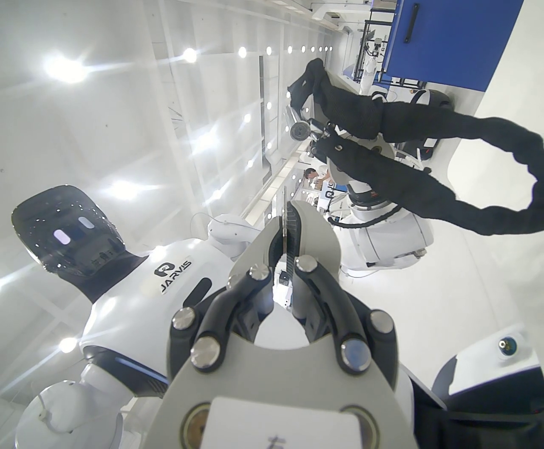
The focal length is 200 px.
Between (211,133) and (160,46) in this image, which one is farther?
(211,133)

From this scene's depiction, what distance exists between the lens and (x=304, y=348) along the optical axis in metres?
0.06

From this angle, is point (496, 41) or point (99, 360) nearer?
point (99, 360)

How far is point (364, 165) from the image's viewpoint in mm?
187

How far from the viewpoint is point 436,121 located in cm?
15.7

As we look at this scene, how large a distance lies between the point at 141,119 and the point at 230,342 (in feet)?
12.84

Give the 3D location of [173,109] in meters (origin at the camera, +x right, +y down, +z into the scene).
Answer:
(-1.805, -1.749, 3.378)

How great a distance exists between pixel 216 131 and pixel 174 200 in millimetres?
1643

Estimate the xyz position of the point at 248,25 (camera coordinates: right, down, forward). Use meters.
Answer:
(-0.649, -3.857, 4.058)

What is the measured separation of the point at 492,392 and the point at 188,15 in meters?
4.81

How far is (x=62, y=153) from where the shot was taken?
2320 millimetres

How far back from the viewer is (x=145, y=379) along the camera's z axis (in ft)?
0.97

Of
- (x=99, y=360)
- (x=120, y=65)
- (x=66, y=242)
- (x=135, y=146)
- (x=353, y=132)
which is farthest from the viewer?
(x=135, y=146)

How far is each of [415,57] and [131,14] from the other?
364.4 cm

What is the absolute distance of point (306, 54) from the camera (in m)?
5.96

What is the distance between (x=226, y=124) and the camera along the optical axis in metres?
4.39

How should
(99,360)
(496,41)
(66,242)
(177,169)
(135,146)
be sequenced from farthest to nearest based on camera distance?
(177,169) > (135,146) > (496,41) > (66,242) > (99,360)

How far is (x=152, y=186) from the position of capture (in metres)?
3.44

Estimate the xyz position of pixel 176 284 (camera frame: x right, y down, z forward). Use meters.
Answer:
(-0.184, 0.129, 0.355)

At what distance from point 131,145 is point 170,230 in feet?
5.38

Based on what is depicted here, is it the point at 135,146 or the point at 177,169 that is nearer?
the point at 135,146

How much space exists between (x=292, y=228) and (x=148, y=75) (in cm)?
397.3

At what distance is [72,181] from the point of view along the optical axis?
8.158ft
